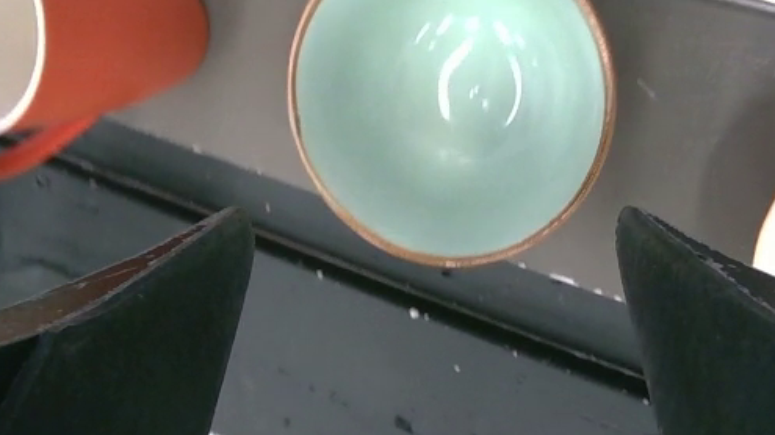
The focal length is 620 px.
Does a forward translation of 0.04m leave the gripper's fingertips short of the point level with the cup? Write 1 for yes and 0 for no.
1
To line up sideways with the cup, should the gripper move to the left or to the right?
left
If the camera-carrying gripper advances 0.08m, do the fingertips stop short of the point even with the mint-green bowl at (454, 83)? Write 1 for yes and 0 for no.
1
which way does the mint-green bowl at (454, 83) need to move to get to the cup? left or right?
left
